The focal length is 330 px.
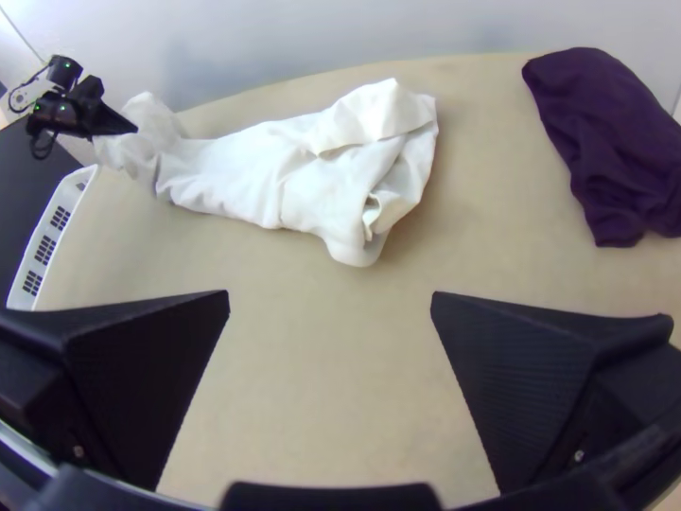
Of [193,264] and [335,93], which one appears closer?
[193,264]

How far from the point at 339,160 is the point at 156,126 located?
0.335 m

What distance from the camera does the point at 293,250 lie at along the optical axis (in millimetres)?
357

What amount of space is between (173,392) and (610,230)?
1.061 ft

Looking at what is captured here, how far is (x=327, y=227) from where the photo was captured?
296 mm

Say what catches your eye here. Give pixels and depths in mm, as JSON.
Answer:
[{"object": "shirt", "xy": [257, 171], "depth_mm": 378}]

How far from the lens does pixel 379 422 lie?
24.8 cm

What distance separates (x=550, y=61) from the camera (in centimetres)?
28.3

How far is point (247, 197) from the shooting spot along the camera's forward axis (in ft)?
1.230

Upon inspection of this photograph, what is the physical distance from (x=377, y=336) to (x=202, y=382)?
20.1 cm

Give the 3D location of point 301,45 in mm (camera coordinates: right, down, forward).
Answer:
(-82, -440, 580)

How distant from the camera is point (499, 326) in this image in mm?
71

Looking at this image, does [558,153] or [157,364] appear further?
[558,153]

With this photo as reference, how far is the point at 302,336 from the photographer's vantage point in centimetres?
30.9

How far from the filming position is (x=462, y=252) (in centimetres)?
28.9

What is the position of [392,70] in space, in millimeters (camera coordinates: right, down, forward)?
(85, -288, 447)

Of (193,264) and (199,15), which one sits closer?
(193,264)

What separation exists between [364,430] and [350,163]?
248 mm
